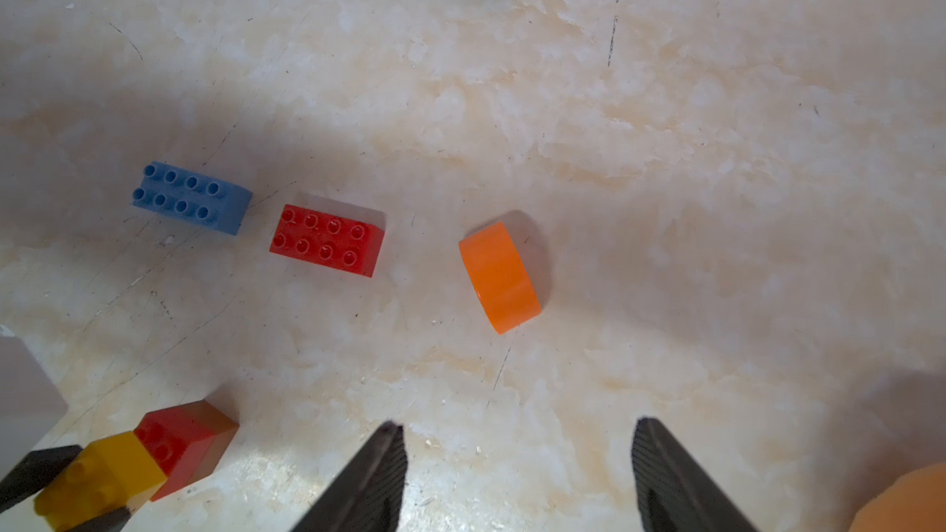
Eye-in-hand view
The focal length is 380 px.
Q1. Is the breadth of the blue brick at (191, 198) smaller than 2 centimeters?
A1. No

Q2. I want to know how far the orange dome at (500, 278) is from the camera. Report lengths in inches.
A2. 9.1 inches

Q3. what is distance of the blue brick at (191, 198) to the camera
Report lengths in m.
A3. 0.263 meters

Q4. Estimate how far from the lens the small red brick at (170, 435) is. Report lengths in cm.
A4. 21.1 centimeters

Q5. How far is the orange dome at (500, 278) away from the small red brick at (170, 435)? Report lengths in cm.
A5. 19.9 centimeters

